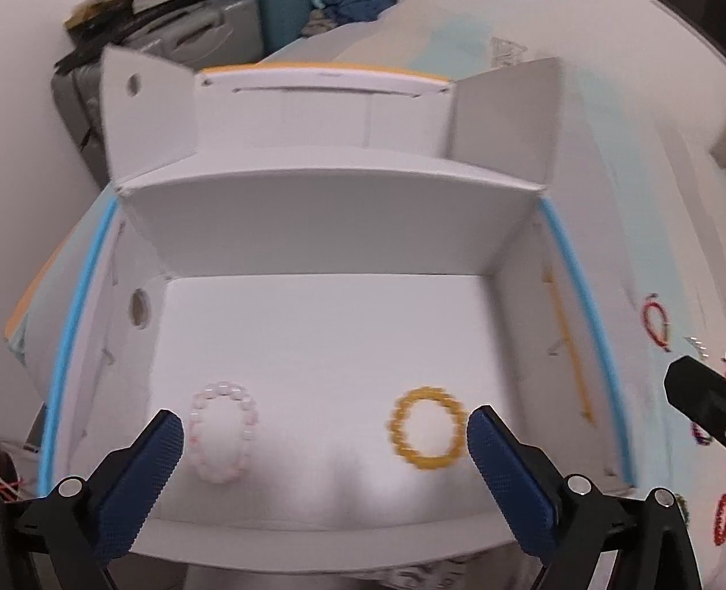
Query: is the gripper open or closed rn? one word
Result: Open
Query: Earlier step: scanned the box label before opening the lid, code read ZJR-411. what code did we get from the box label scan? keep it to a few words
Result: ZJR-411
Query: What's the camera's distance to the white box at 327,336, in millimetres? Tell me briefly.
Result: Maybe 299 millimeters.
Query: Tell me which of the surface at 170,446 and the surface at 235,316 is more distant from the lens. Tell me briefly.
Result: Farther: the surface at 235,316
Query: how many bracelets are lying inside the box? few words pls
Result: Two bracelets
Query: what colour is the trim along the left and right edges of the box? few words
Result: Light blue
